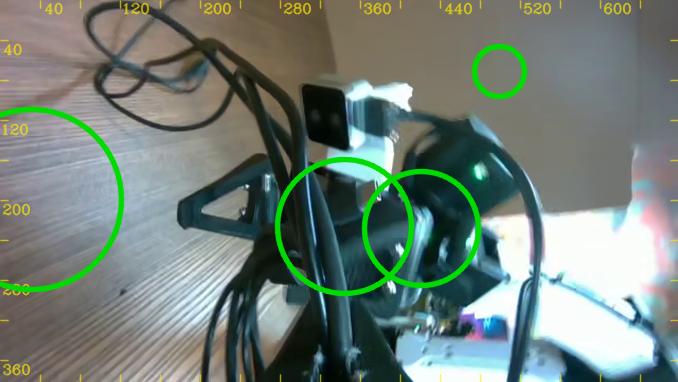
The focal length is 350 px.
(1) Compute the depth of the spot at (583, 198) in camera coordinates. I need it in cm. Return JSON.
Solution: {"result_cm": 84.3}
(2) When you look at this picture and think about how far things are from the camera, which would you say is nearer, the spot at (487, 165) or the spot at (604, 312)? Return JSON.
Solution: {"result": "spot at (487, 165)"}
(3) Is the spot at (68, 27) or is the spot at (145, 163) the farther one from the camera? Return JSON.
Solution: {"result": "spot at (145, 163)"}
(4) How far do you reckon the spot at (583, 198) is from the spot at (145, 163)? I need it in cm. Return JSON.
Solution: {"result_cm": 94.5}
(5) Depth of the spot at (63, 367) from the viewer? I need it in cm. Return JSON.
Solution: {"result_cm": 23.3}
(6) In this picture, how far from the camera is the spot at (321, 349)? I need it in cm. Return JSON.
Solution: {"result_cm": 7.1}
